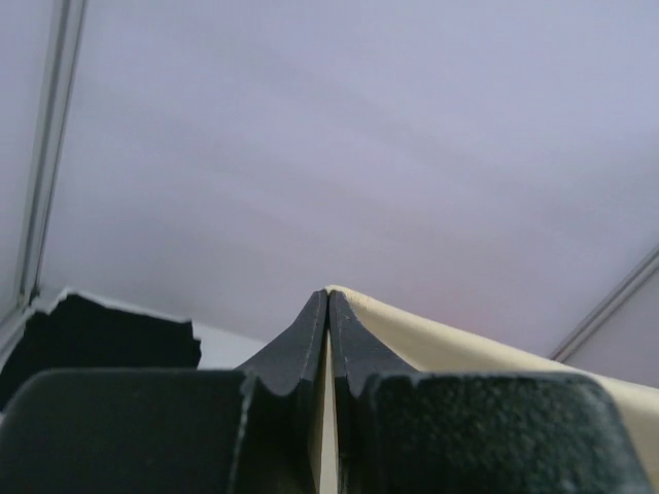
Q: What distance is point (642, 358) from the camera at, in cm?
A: 89.7 cm
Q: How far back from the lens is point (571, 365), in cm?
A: 103.2 cm
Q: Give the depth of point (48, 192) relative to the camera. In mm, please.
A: 683 mm
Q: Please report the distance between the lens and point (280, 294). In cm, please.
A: 85.5 cm
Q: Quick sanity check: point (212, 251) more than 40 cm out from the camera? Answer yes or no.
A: Yes
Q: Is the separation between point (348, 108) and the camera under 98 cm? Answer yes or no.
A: Yes
